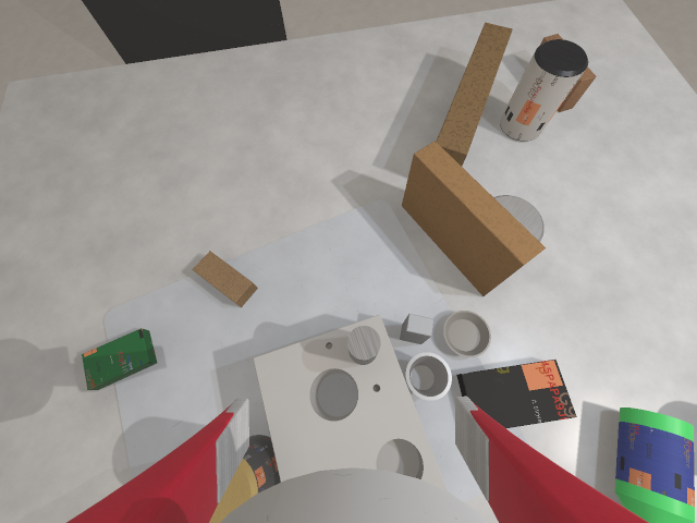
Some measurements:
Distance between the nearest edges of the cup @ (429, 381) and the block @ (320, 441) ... 0.005m
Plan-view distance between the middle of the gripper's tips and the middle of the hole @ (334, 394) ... 0.023m
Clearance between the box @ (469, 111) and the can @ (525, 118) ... 0.034m
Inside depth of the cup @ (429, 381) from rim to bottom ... 0.039m
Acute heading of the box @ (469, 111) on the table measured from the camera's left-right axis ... 67 degrees
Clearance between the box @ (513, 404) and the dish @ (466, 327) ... 0.016m
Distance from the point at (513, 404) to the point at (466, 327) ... 0.096m
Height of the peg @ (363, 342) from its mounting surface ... 0.051m
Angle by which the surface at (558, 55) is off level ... 0 degrees
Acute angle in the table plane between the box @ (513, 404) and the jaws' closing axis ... 8 degrees
